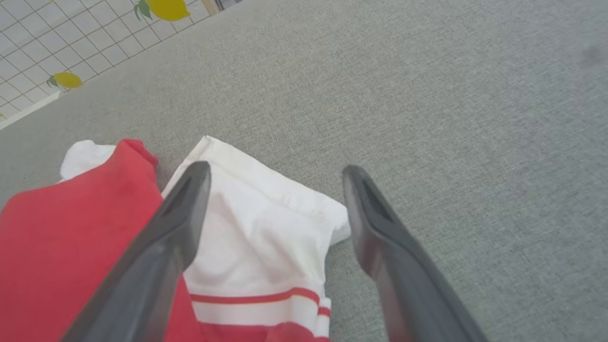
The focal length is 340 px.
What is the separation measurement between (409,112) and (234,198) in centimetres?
12.1

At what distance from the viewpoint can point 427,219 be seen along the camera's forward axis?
18.3cm

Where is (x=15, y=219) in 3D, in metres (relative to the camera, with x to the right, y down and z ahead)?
(-0.169, 0.029, 0.182)

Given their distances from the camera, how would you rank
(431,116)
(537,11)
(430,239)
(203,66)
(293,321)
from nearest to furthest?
1. (293,321)
2. (430,239)
3. (431,116)
4. (537,11)
5. (203,66)

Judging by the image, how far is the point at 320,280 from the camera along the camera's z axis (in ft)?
0.50

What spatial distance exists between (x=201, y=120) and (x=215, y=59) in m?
0.08

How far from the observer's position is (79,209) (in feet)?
0.61

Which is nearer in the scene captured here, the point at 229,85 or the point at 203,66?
the point at 229,85

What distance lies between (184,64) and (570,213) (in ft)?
1.00

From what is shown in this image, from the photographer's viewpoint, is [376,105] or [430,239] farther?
[376,105]

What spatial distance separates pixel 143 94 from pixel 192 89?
60 millimetres

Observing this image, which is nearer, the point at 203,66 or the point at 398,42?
the point at 398,42

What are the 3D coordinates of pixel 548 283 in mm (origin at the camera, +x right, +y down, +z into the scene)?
(105, 48, 160)

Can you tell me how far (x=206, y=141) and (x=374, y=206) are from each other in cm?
16.6

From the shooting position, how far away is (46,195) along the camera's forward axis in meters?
0.20

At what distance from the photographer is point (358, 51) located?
25.7 centimetres

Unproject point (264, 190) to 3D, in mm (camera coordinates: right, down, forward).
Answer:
(-23, 11, 200)

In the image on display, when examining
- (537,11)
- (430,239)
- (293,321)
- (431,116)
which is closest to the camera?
(293,321)

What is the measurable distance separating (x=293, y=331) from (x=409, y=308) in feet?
0.26

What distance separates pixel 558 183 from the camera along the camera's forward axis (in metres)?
0.18

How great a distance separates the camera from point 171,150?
0.25 metres

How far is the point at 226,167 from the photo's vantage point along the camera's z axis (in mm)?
217

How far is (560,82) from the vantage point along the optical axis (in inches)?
8.27
